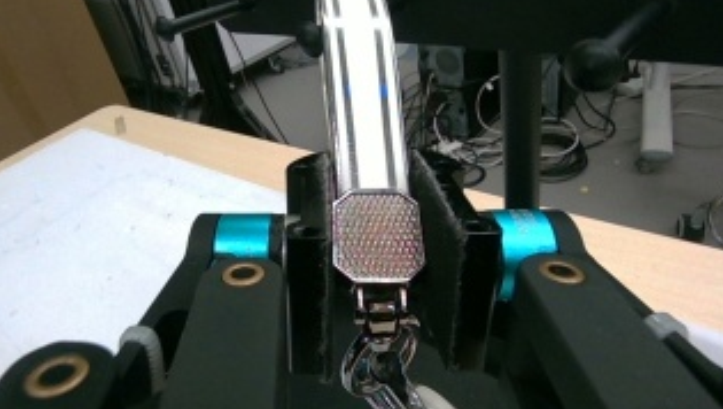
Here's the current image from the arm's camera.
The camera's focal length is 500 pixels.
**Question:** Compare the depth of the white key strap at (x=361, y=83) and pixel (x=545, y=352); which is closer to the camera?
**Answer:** pixel (x=545, y=352)

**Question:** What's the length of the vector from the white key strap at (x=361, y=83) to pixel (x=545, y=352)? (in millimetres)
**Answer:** 68 millimetres

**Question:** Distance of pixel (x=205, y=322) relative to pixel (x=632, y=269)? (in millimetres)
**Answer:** 303 millimetres

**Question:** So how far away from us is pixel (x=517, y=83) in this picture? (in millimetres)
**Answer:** 151 millimetres

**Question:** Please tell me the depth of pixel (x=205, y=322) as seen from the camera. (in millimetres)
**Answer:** 59 millimetres

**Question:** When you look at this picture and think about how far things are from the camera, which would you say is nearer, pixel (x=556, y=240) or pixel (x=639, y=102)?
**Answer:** pixel (x=556, y=240)

